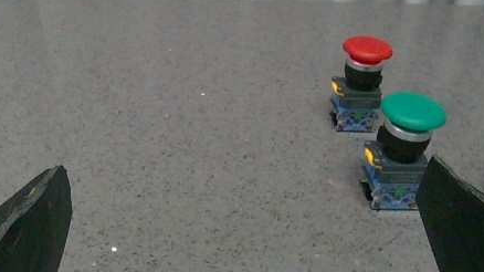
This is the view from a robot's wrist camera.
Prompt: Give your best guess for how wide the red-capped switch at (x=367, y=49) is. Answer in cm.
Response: 3.6 cm

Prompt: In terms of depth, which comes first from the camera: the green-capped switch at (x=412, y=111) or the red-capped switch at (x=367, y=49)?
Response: The green-capped switch

